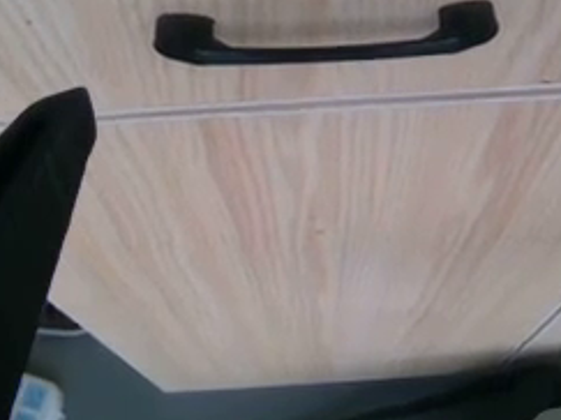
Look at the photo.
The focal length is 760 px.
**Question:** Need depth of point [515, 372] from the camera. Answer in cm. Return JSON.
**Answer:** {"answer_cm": 101}

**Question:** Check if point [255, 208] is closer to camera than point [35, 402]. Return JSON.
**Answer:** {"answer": true}

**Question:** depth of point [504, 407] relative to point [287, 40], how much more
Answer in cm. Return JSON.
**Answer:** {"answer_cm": 70}

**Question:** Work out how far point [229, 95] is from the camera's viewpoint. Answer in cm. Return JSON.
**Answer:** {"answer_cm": 34}

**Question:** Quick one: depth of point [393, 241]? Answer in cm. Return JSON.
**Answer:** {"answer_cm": 52}

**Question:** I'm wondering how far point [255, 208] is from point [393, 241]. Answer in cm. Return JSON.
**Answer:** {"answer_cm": 11}

